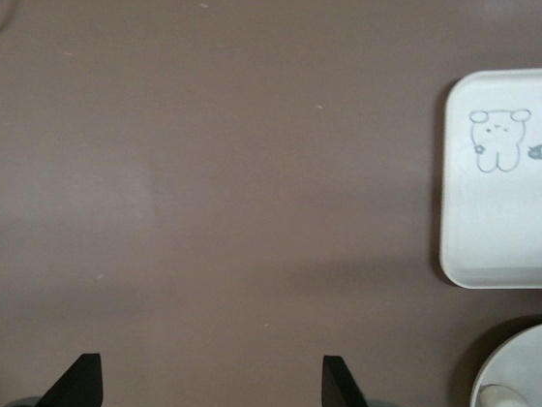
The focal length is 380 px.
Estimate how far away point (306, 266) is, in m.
0.416
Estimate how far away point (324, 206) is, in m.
0.407
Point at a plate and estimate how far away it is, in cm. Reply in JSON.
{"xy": [491, 211], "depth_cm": 39.4}
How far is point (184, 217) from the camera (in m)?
0.417
